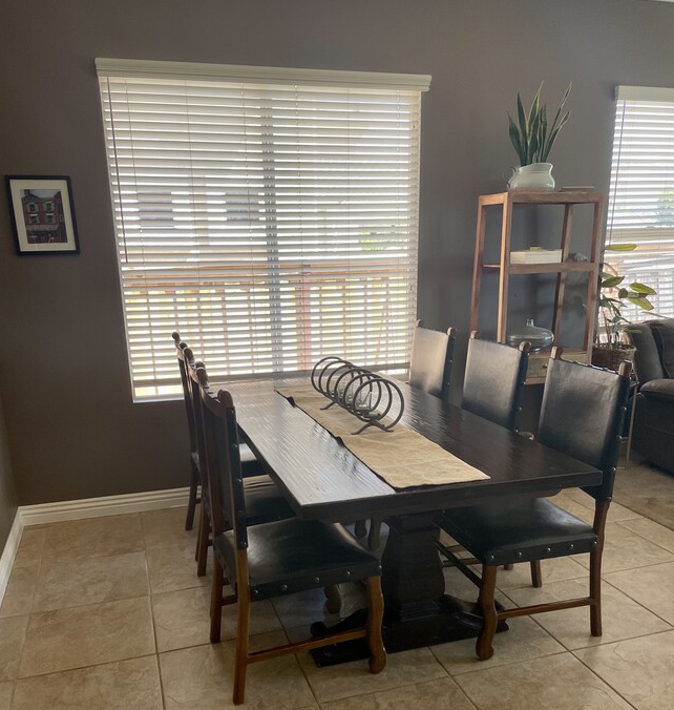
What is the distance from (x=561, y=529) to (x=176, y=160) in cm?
241

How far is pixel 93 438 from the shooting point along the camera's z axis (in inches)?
117

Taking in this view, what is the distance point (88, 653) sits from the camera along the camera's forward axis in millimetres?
1975

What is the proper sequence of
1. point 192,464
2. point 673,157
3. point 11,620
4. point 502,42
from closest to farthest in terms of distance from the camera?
point 11,620 → point 192,464 → point 502,42 → point 673,157

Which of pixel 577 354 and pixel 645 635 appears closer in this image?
pixel 645 635

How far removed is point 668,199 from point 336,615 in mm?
3422

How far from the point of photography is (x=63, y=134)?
2.69m

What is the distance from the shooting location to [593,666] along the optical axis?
1.88 m

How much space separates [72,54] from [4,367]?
1506 mm

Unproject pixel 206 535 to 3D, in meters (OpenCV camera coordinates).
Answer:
(-0.55, 0.75, 2.40)

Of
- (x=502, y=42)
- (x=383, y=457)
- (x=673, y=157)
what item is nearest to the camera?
(x=383, y=457)

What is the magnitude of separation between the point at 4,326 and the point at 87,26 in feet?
4.76

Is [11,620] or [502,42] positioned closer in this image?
[11,620]

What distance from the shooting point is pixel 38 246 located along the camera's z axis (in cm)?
274

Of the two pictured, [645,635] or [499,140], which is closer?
[645,635]

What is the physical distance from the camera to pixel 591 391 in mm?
1944

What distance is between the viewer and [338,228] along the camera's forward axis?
321 centimetres

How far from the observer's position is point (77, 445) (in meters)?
2.96

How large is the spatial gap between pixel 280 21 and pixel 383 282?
1.44 m

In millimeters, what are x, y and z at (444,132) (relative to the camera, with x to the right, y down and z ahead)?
(602, -1243, 3218)

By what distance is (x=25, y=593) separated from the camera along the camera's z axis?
2.33 metres

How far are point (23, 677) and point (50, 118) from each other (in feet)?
7.61

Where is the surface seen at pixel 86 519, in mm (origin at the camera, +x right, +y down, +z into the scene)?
(-1310, 860, 2998)
